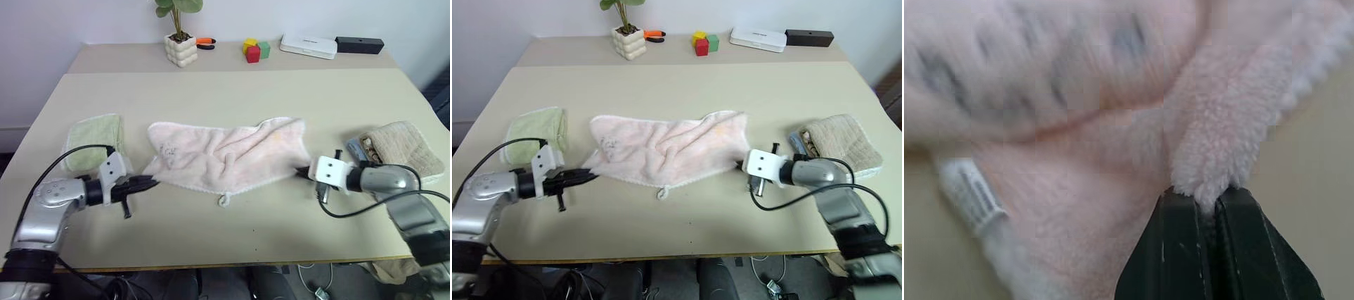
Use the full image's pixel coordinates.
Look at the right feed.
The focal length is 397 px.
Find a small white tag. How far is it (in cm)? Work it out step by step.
Position in the image: (970, 192)
Opposite edges: (951, 204), (985, 182)
Span in the image = √((985 - 951)² + (204 - 182)²) = 40 px
Real span ≈ 1.2 cm
Distance from the camera = focal length × real span / span in the image = 397 × 1.2 / 40 = 11.9 cm
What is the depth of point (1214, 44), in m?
0.100
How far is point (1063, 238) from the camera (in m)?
0.102
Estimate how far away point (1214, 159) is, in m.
0.085
